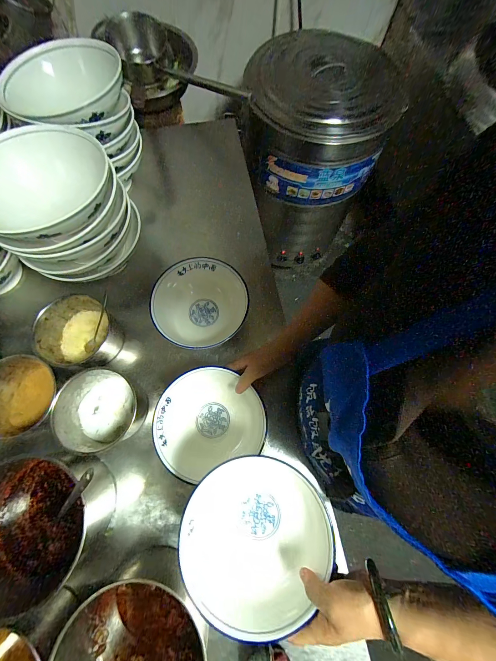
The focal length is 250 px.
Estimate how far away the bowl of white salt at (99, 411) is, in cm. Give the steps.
Opposite edges: (50, 411), (147, 411)
Real span ≈ 19.2 cm
Span in the image = 147 − 50 = 97 px
Distance = focal length × real span / span in the image = 250 × 19.2 / 97 = 49.5 cm
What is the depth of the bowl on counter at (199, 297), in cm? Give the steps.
Opposite edges: (149, 303), (249, 303)
Real span ≈ 22.2 cm
Span in the image = 249 − 149 = 100 px
Distance = focal length × real span / span in the image = 250 × 22.2 / 100 = 55.5 cm
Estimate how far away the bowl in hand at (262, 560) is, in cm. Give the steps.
Opposite edges: (255, 455), (255, 643)
Real span ≈ 28.0 cm
Span in the image = 643 − 455 = 188 px
Distance = focal length × real span / span in the image = 250 × 28.0 / 188 = 37.2 cm
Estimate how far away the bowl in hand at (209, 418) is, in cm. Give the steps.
Opposite edges: (196, 368), (196, 484)
Real span ≈ 22.3 cm
Span in the image = 484 − 368 = 116 px
Distance = focal length × real span / span in the image = 250 × 22.3 / 116 = 48.1 cm
